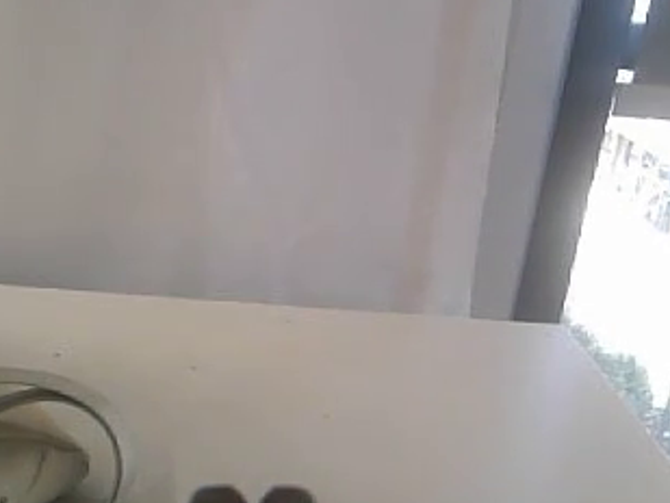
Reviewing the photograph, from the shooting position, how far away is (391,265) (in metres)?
0.841

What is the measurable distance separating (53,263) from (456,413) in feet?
1.078

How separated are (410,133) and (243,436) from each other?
0.302 m

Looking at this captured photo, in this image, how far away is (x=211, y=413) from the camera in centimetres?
62.0

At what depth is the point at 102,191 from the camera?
0.781 metres

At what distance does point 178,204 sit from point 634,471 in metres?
0.370

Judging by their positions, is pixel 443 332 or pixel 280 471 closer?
pixel 280 471

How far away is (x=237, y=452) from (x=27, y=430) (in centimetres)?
13.3

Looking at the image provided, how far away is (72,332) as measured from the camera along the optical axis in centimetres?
70.2

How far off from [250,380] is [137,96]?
231 millimetres

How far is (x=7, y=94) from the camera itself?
2.450 ft

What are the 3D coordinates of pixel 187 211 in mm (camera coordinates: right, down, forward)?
(-111, -30, 797)

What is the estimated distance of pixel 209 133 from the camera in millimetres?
779

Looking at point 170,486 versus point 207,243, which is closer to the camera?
point 170,486

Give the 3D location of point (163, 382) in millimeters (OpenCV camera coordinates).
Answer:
(-105, 81, 649)

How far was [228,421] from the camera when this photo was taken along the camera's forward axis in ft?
2.006

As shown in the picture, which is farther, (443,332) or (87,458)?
(443,332)

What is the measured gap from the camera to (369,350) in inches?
29.12

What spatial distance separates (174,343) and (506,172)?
304mm

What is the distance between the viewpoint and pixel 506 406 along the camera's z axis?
2.247ft

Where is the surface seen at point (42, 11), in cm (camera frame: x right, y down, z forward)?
(-20.2, -16.5, 73.2)
